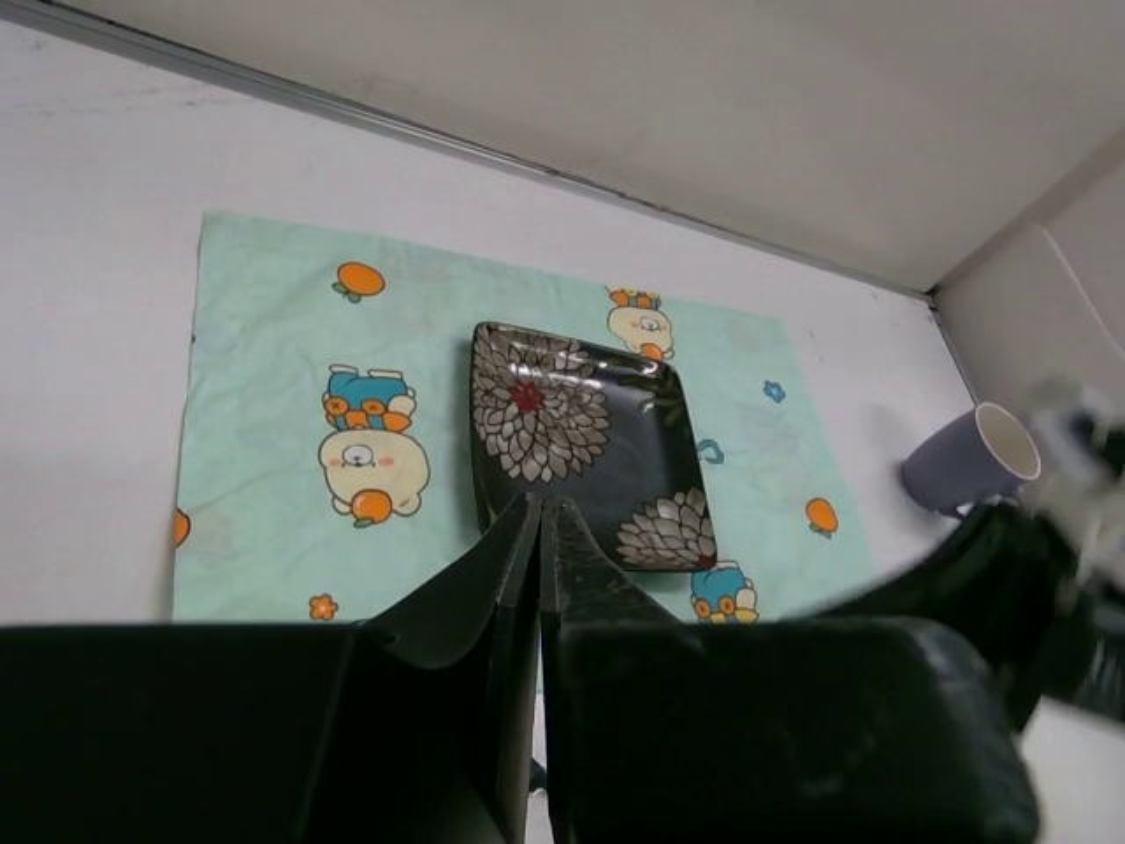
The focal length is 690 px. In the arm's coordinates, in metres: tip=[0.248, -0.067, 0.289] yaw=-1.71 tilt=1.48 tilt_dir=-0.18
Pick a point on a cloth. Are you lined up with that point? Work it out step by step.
Cloth: pixel (326, 475)
Going straight down, the gripper lands at: (328, 730)
Error right in the image ≈ -0.029 m
Error up in the image ≈ 0.148 m
Image right, in the arm's axes = (cos(yaw), sin(yaw)) = (cos(-1.71), sin(-1.71)) = (-0.139, -0.990)
Image up, in the arm's axes = (-sin(yaw), cos(yaw)) = (0.990, -0.139)
Move = error right × image right + error up × image up = -0.029 × (-0.139, -0.990) + 0.148 × (0.990, -0.139) = (0.151, 0.008) m
New position = tip + move = (0.248, -0.067) + (0.151, 0.008) = (0.399, -0.059) m
Length of the move = √(0.151² + 0.008²) = 0.151 m
Lined up (within 0.02 m)? 0.151 ≥ 0.02, so no
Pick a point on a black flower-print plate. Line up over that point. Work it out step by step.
Black flower-print plate: pixel (580, 421)
Going straight down, the gripper lands at: (328, 730)
Error right in the image ≈ 0.149 m
Error up in the image ≈ 0.238 m
Image right, in the arm's axes = (cos(yaw), sin(yaw)) = (cos(-1.71), sin(-1.71)) = (-0.139, -0.990)
Image up, in the arm's axes = (-sin(yaw), cos(yaw)) = (0.990, -0.139)
Move = error right × image right + error up × image up = 0.149 × (-0.139, -0.990) + 0.238 × (0.990, -0.139) = (0.215, -0.181) m
New position = tip + move = (0.248, -0.067) + (0.215, -0.181) = (0.463, -0.248) m
Length of the move = √(0.215² + (-0.181)²) = 0.281 m
Lined up to begin with (within 0.02 m)? 0.281 ≥ 0.02, so no
